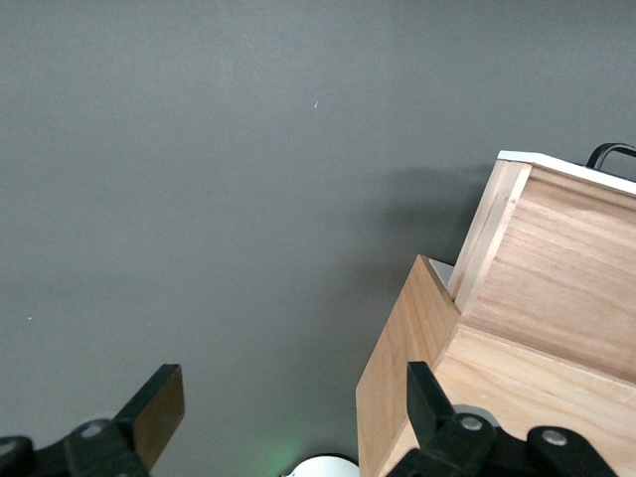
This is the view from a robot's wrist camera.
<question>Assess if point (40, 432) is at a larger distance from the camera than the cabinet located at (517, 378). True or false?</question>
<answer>true</answer>
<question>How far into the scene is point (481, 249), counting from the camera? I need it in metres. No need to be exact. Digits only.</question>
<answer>0.39</answer>
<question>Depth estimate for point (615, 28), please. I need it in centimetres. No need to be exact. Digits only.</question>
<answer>46</answer>
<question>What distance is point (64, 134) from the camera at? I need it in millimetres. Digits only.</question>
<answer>539</answer>
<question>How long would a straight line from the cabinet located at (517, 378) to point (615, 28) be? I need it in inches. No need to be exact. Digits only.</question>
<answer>17</answer>
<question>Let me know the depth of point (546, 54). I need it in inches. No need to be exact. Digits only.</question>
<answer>19</answer>
